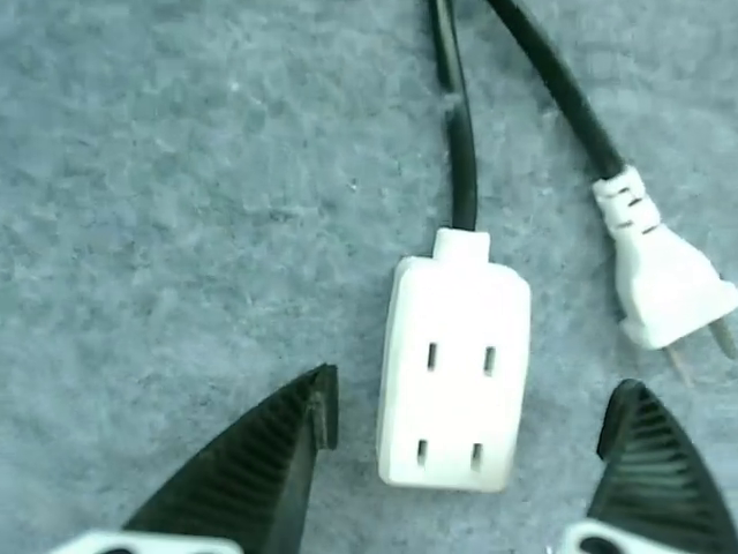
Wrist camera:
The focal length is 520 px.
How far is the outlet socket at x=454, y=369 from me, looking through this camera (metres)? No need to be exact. 0.12 metres or so.
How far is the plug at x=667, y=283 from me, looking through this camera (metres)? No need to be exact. 0.12 metres or so.
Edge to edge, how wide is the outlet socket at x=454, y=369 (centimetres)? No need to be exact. Approximately 3 centimetres.
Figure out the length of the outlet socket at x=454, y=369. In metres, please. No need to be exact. Probably 0.06 metres.
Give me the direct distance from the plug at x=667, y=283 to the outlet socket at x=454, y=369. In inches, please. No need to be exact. Approximately 2 inches.
